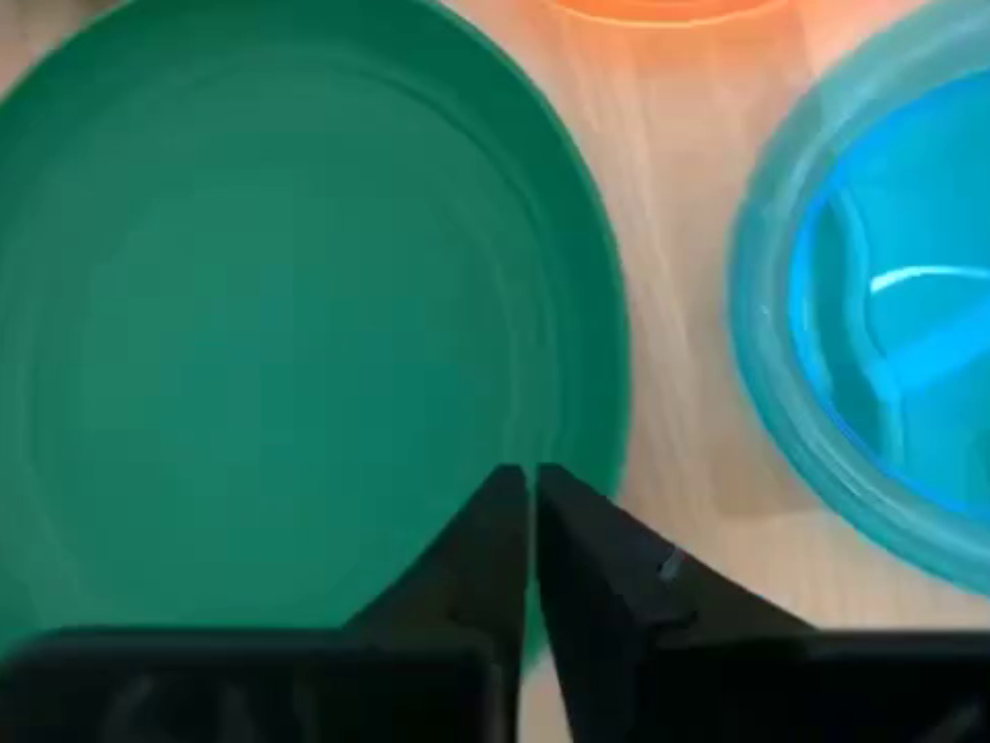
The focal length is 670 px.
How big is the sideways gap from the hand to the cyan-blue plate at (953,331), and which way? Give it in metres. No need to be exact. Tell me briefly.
Around 0.12 m to the right.
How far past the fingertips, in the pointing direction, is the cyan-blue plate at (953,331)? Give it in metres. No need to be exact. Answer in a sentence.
It's 0.07 m.
